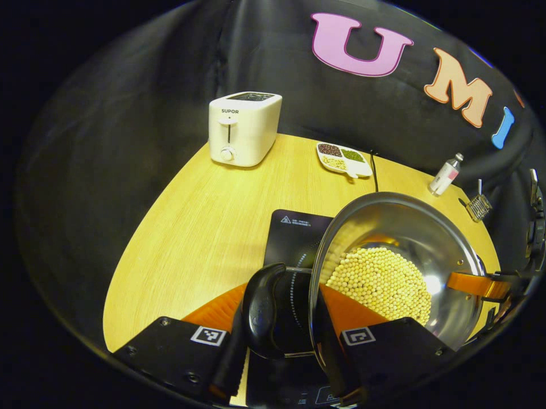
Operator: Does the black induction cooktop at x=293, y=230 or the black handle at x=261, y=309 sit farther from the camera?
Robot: the black induction cooktop
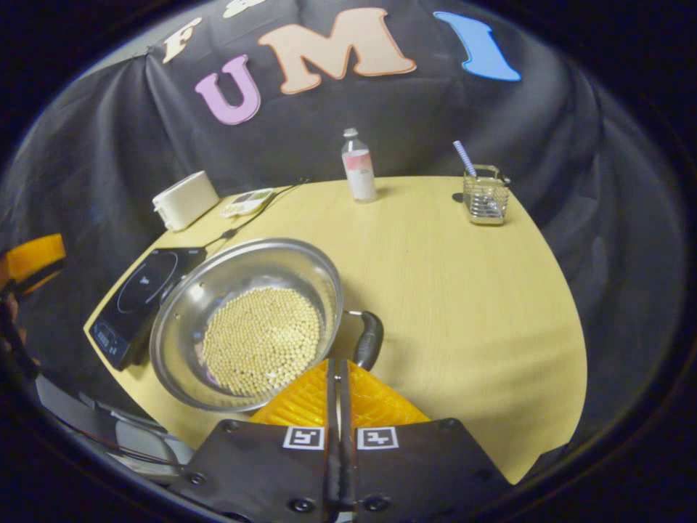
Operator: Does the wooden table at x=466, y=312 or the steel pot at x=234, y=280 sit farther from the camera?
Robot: the steel pot
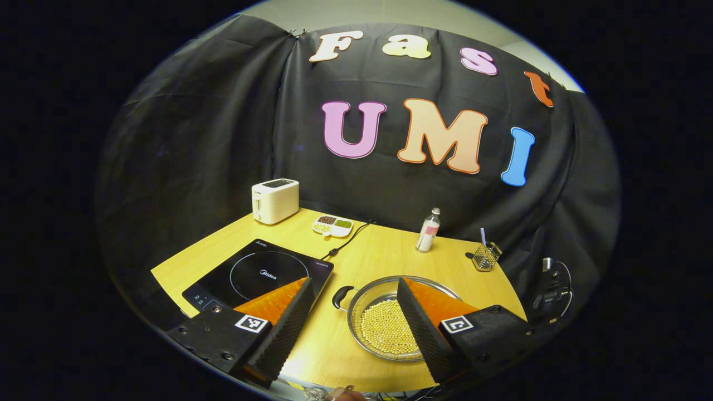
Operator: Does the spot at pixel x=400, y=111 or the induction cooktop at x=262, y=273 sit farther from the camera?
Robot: the spot at pixel x=400, y=111
